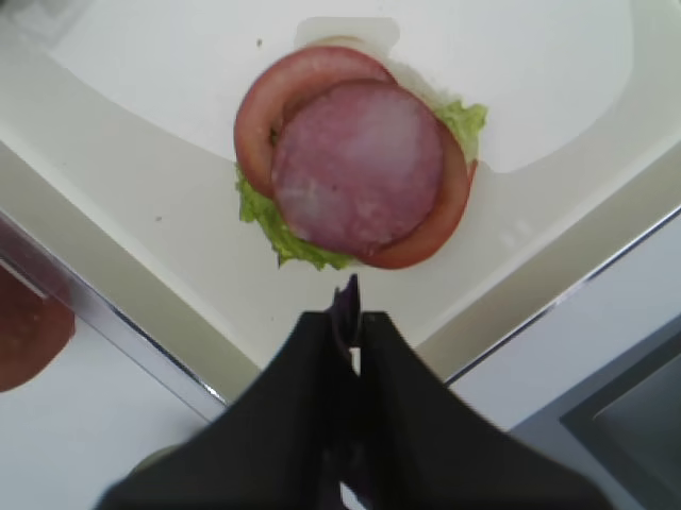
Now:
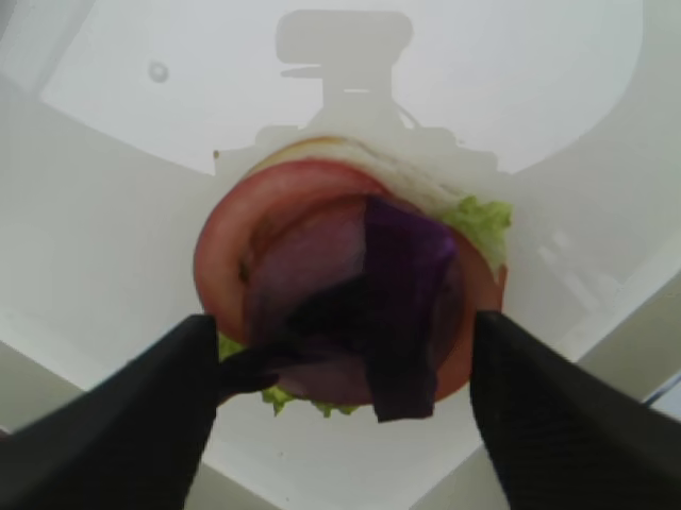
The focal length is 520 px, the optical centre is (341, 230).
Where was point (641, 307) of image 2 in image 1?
[577, 219]
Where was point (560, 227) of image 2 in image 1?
[524, 144]
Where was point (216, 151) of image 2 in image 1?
[259, 39]
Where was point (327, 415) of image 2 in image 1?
[319, 269]
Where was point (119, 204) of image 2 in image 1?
[172, 73]
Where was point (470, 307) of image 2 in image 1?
[445, 189]
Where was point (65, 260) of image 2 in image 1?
[118, 116]
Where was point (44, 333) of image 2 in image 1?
[89, 177]
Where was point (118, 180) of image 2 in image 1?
[175, 51]
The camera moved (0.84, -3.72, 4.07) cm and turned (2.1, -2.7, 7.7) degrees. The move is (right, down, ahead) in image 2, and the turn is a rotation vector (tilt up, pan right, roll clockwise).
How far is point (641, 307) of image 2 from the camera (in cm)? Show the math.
Match in image 1: (577, 219)
Lens distortion: small
Without the rotation = (577, 219) rotated by (-2.1, 2.7, -7.7) degrees = (604, 204)
Shift in y = 204 − 307 = -103 px
Pixels from centre = 204 − 230 = -26 px
Depth = (focal length × move down − pixels from centre × move ahead) ÷ shift = (520 × (-3.72) − (-26) × 4.07) ÷ (-103) = (-1934.4 − (-105.82)) ÷ (-103) = -1828.58 ÷ (-103) = 17.8 cm
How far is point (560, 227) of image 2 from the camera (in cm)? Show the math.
Match in image 1: (524, 144)
Lens distortion: small
Without the rotation = (524, 144) rotated by (-2.1, 2.7, -7.7) degrees = (539, 137)
Shift in y = 137 − 227 = -90 px
Pixels from centre = 137 − 230 = -93 px
Depth = (focal length × move down − pixels from centre × move ahead) ÷ shift = (520 × (-3.72) − (-93) × 4.07) ÷ (-90) = (-1934.4 − (-378.51)) ÷ (-90) = -1555.89 ÷ (-90) = 17.3 cm
